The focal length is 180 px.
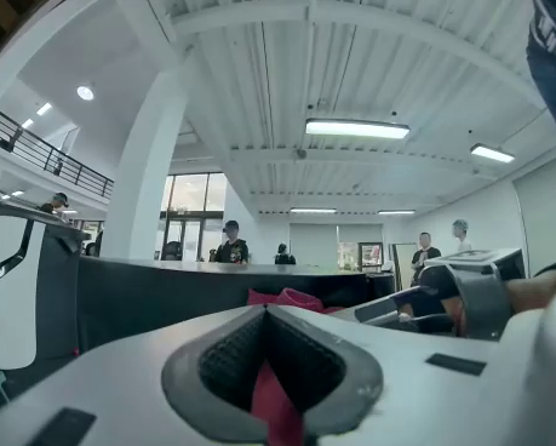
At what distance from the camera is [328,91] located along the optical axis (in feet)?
5.301

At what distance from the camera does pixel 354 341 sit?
0.068 m

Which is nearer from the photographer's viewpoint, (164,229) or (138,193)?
(138,193)

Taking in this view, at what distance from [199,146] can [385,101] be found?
19.055ft

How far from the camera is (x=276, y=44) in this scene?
3.704 feet

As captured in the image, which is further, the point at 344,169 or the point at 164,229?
the point at 164,229

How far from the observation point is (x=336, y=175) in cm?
345.0

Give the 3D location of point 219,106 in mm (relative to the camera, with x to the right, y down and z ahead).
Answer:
(-642, -1331, 1783)

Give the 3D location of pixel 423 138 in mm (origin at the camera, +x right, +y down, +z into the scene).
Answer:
(2183, -1210, 2202)

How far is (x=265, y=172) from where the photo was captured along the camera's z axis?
3.382 metres

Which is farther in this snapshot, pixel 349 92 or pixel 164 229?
pixel 164 229

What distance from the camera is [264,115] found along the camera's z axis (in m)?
1.978

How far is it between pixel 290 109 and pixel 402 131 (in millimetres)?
1288

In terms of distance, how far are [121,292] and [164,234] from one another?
7046 millimetres

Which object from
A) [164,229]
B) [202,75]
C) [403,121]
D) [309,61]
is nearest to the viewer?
[309,61]

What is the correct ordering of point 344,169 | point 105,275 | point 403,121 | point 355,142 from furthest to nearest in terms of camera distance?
point 344,169, point 355,142, point 403,121, point 105,275

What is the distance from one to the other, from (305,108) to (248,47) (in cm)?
90.1

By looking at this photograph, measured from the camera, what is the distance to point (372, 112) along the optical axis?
6.073ft

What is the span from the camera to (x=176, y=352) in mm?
60

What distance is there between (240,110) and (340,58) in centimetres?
120.6

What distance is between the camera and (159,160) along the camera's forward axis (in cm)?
94.8

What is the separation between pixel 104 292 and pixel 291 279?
0.213 meters

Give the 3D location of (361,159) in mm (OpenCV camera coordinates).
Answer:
(1297, -963, 2621)
